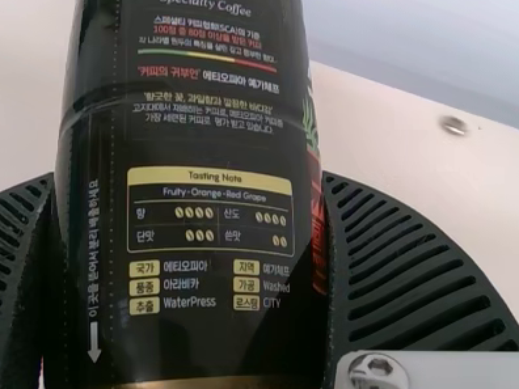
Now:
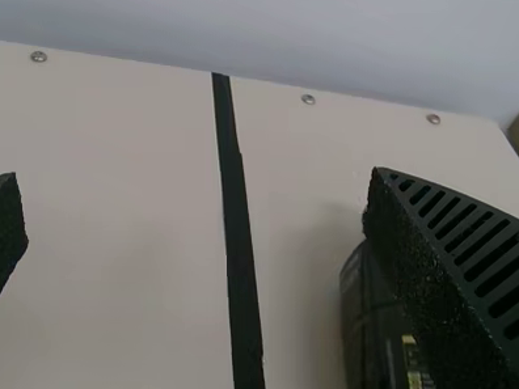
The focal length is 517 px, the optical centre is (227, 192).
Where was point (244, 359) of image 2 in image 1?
out of view
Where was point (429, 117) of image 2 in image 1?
out of view
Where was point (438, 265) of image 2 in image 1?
on the gripper
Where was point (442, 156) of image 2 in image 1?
out of view
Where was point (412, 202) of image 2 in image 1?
on the gripper
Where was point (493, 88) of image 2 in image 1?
out of view
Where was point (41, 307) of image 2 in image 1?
out of view
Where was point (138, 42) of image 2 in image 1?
out of view
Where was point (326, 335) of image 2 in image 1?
out of view
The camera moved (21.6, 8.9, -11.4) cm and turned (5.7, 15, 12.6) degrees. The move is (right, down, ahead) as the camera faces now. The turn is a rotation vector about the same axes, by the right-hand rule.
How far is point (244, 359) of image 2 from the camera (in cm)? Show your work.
In image 1: out of view, so can't triangulate
Estimated depth ≈ 30.8 cm
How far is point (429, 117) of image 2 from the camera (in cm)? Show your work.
In image 1: out of view, so can't triangulate
Estimated depth ≈ 53.9 cm
